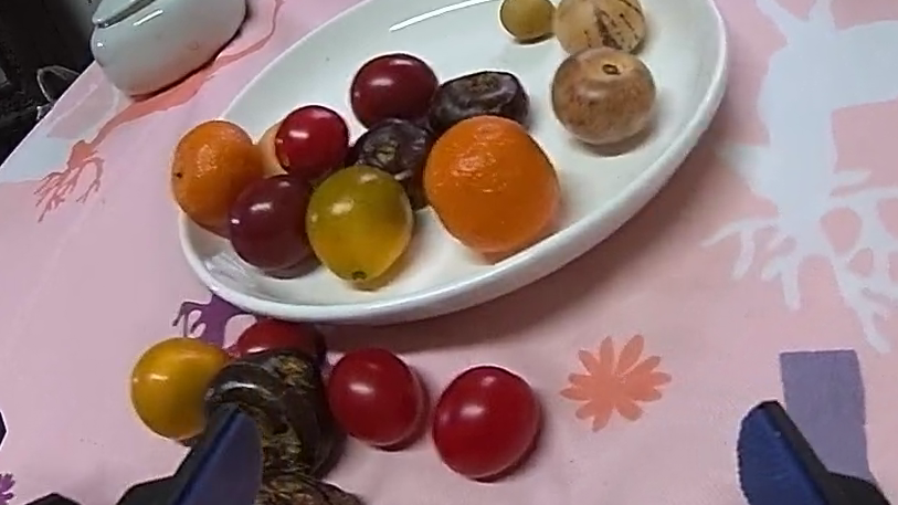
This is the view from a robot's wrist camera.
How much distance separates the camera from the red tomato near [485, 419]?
about 18.2 centimeters

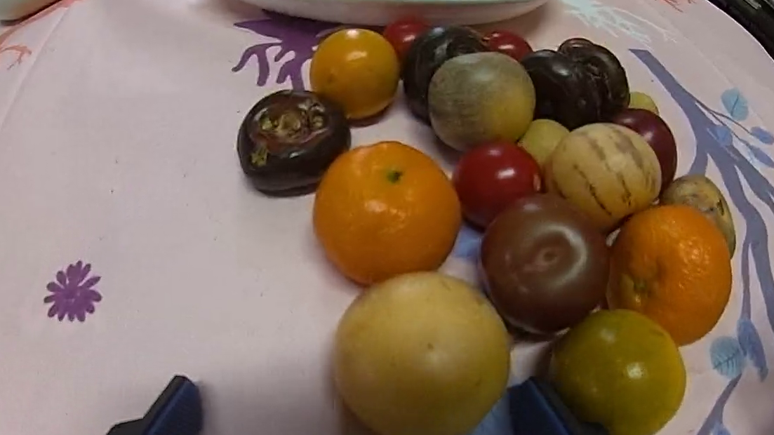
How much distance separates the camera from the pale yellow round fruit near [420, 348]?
about 9.6 centimeters

